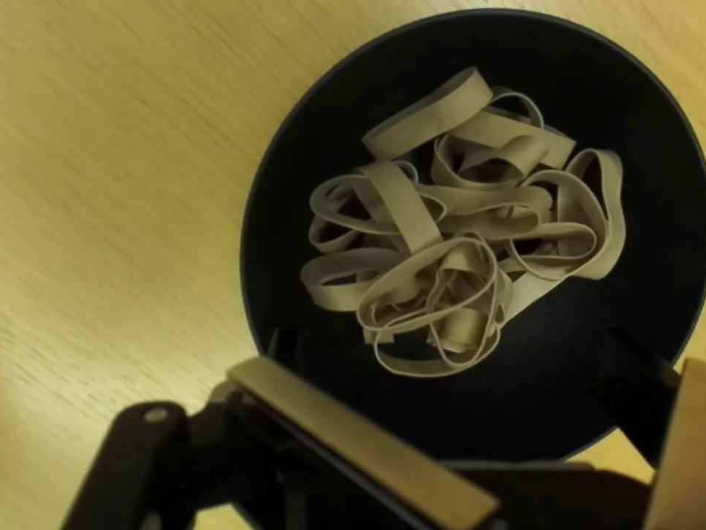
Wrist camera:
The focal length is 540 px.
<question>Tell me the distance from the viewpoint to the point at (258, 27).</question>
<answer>224 mm</answer>
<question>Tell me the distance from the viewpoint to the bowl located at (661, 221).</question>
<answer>209 mm</answer>
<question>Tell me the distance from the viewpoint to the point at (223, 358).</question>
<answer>260 mm</answer>
